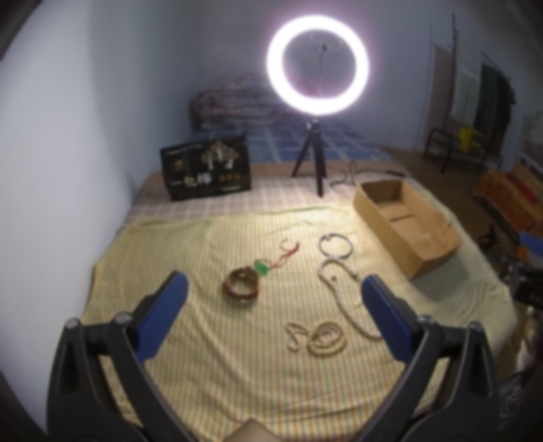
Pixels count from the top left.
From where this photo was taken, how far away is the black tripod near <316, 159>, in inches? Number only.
21.3
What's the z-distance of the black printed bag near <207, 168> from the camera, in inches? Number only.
20.6
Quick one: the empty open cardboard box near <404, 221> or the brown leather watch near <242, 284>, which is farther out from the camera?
empty open cardboard box
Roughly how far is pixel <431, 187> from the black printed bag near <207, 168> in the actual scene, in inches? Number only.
63.8
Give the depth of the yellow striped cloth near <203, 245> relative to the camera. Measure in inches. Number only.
16.1
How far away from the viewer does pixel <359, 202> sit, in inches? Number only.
18.6
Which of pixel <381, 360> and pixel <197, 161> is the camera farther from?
pixel <197, 161>
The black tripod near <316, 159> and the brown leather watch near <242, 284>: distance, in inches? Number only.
14.7
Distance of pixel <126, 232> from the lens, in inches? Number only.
16.1
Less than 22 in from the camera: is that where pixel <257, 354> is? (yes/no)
yes
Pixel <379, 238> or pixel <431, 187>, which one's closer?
pixel <379, 238>
